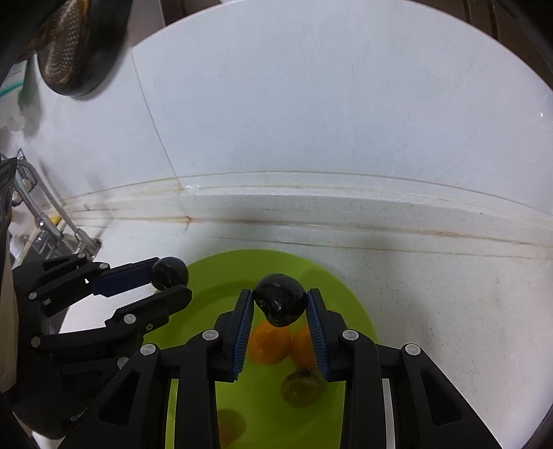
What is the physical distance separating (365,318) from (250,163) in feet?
0.603

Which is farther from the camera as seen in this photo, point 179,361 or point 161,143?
point 161,143

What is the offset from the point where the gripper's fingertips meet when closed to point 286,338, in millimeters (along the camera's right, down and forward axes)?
(3, 34, 9)

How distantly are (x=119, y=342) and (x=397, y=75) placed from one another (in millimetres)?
251

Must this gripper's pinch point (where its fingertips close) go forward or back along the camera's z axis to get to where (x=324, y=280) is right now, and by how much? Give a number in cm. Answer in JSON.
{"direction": "forward", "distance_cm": 4.6}

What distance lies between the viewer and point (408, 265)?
7.53 inches

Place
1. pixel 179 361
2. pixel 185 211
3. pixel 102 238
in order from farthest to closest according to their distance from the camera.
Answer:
pixel 102 238
pixel 185 211
pixel 179 361

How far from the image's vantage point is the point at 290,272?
0.614ft

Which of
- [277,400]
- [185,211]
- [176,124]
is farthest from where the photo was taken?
[185,211]

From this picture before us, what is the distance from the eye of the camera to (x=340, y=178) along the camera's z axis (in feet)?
0.674

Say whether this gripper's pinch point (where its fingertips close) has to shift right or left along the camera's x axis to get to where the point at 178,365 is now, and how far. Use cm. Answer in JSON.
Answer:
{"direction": "left", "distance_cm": 3.8}

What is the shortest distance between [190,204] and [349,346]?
25.1 cm

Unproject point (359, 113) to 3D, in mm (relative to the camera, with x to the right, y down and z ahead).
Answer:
(68, -106, 150)

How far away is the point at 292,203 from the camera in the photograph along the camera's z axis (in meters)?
0.227

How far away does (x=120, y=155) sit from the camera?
22.5 cm

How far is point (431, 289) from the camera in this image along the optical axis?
16.9cm

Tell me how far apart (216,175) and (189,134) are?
0.191ft

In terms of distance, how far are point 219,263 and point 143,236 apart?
16.6cm

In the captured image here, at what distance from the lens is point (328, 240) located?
0.746ft

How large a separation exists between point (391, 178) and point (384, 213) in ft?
0.129

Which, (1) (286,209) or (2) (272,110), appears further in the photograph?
(1) (286,209)

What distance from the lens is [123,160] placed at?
23.2cm

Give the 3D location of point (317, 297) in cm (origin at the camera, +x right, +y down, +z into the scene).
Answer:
(1.9, 3.1, 10.5)

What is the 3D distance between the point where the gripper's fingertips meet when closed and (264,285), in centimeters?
2.1

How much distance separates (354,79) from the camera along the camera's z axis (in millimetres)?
128

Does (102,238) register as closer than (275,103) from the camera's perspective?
No

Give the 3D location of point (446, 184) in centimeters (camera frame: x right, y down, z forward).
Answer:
(18.2, -5.7, 17.4)
